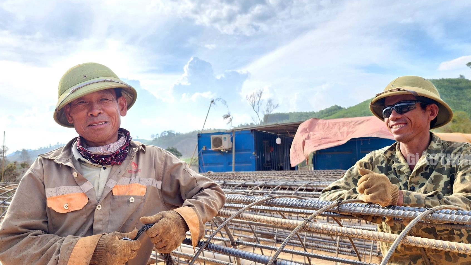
How far away from the viewer does point (x=107, y=191) sit? In centimetres, please. Digits only.
131
distance from camera to the patterned neck scarf? In centimetres, please. Digits only.
139
Out of the camouflage jacket located at (x=430, y=190) and point (x=97, y=255), which is closer in?
point (x=97, y=255)
Give me the range from the camera to the black sunglasses. In centimetres, please. Digits only.
153
What's the depth of the green pith helmet located at (x=88, y=85) in this frame? In centimetres, please. Digits only.
137
